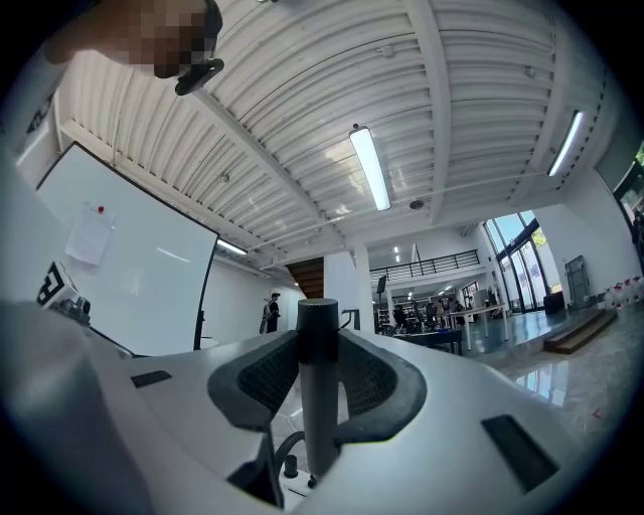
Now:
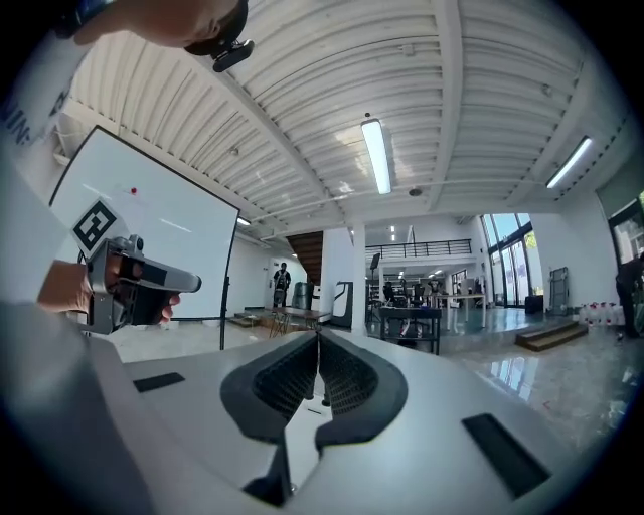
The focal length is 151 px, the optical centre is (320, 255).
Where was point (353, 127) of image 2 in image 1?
[343, 141]
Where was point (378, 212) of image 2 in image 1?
[379, 231]
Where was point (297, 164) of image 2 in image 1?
[288, 186]
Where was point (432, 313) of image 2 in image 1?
[451, 336]
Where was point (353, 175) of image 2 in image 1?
[349, 194]
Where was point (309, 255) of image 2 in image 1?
[311, 284]
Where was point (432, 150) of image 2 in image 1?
[428, 157]
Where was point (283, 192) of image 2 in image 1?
[278, 218]
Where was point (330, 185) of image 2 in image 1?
[326, 207]
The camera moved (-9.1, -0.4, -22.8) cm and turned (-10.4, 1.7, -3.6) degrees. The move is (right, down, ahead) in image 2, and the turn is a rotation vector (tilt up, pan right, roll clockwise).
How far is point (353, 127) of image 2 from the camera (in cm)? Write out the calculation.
In image 1: (343, 141)
Lens distortion: too large to triangulate
Depth ≈ 145.1 cm
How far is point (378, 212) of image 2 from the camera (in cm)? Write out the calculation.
In image 1: (379, 231)
Lens distortion: small
Corrected for the turn = (379, 231) rotated by (10.4, -1.7, 3.6) degrees = (379, 206)
Parallax in y = 206 - 212 = -6 px, too small to triangulate
Depth ≈ 311.9 cm
